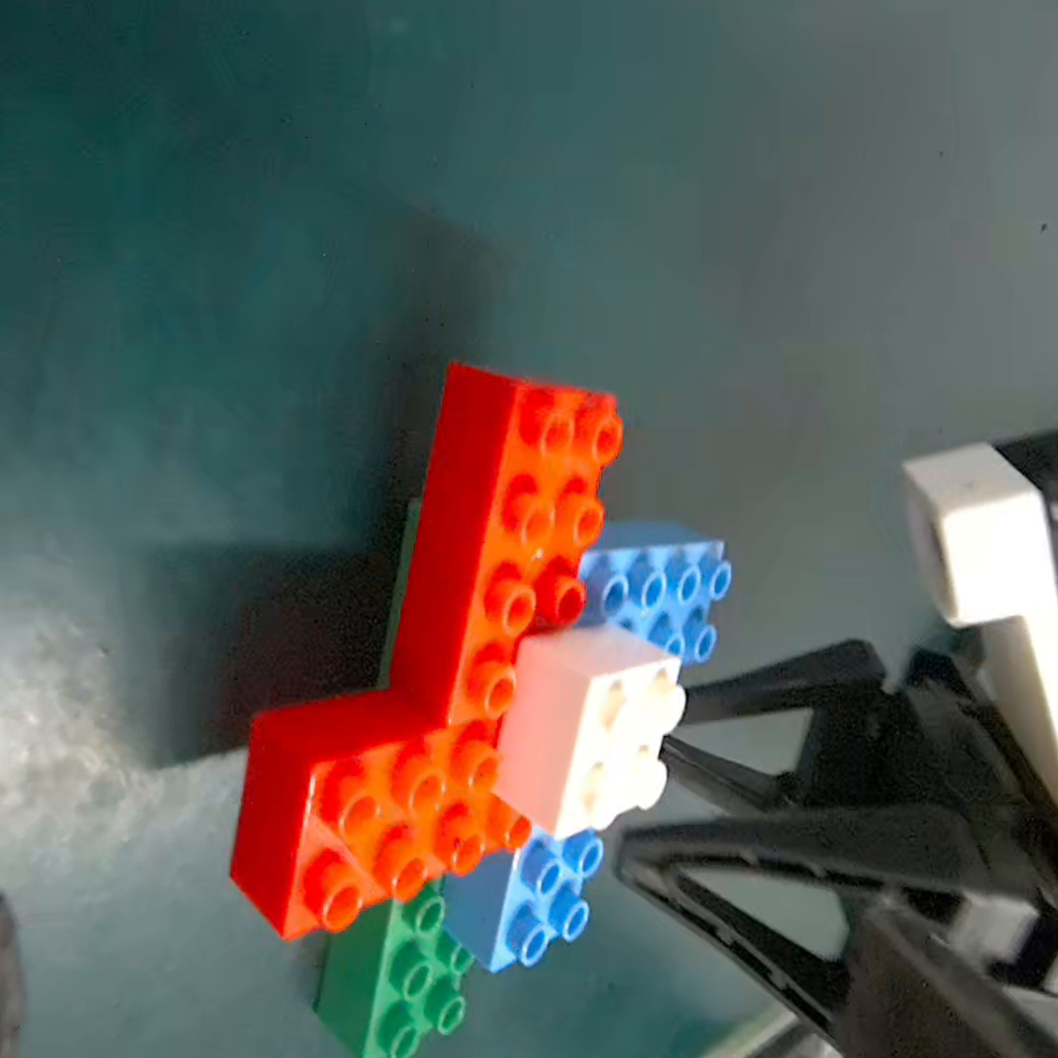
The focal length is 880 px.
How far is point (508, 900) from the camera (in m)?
0.190
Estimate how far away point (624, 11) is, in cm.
20.4
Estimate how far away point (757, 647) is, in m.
0.351
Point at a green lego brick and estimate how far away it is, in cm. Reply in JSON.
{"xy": [392, 976], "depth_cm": 19.7}
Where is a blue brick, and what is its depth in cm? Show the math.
Pixel: (513, 900)
Edges: (455, 940), (600, 865)
Size in pixels = sqrt((600 - 455)^2 + (940 - 865)^2) = 163 px
Actual size ≈ 3.7 cm
Depth = focal length * actual size / size in pixels = 880 * 3.7 / 163 = 20.0 cm
